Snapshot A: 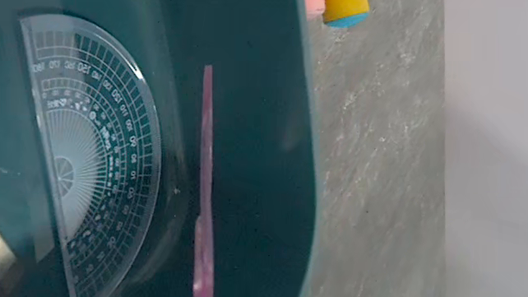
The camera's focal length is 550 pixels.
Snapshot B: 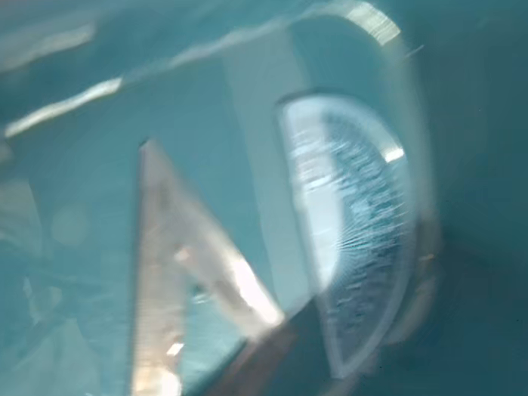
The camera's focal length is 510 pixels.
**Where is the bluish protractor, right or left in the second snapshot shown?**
Right

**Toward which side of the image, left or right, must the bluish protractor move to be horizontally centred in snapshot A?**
Right

